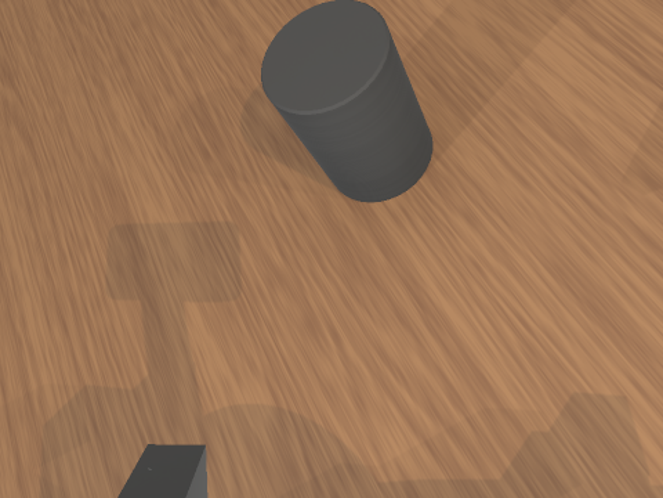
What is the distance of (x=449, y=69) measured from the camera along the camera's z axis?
22.4cm

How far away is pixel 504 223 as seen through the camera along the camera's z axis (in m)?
0.194

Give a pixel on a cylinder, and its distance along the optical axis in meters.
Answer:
[348, 98], 0.163 meters

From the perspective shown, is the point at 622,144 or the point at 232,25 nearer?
the point at 622,144

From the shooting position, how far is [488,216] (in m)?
0.197

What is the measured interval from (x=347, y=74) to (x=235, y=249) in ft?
0.291

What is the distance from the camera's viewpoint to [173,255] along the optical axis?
0.238m

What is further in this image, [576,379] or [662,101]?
[662,101]

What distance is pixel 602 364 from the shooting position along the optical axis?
0.551 ft

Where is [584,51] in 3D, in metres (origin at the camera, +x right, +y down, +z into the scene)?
(0.086, -0.067, 0.206)

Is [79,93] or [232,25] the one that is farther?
[79,93]

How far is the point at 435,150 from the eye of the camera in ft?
0.699

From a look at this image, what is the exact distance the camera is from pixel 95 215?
0.263m

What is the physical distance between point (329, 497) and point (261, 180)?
11.8 centimetres

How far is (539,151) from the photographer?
0.199m

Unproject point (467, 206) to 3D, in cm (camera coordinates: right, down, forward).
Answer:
(4.5, -1.4, 20.1)

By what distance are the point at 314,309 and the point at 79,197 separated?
5.20 inches

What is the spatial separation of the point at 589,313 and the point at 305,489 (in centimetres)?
9.9
